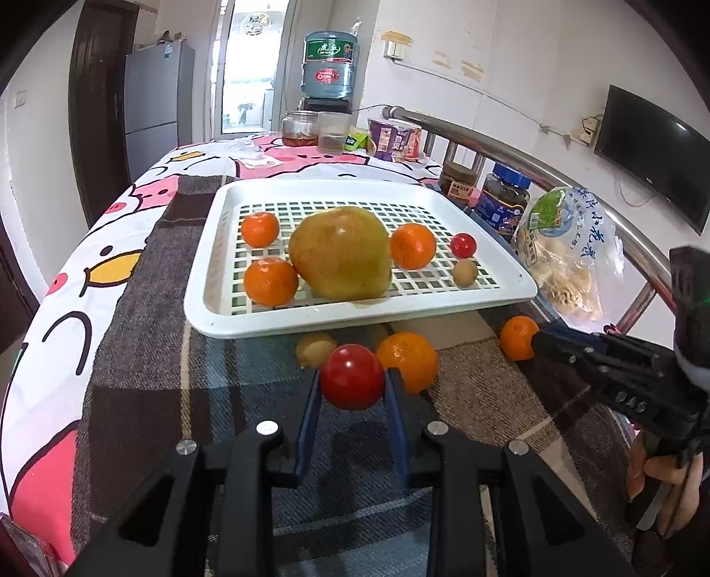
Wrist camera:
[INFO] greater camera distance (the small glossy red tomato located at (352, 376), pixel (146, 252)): pixel (146, 252)
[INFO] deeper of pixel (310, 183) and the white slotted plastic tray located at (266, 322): pixel (310, 183)
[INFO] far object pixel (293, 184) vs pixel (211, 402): pixel (293, 184)
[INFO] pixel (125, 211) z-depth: 0.312 m
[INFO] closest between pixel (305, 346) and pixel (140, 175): pixel (305, 346)
